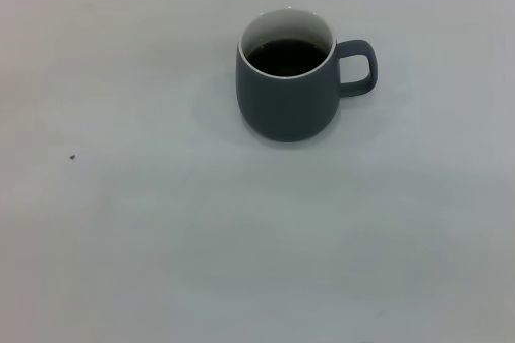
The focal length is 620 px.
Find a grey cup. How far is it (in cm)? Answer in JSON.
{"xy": [289, 90], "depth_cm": 51.6}
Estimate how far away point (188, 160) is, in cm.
57.1
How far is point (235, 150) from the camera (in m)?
0.576
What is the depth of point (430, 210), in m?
0.541
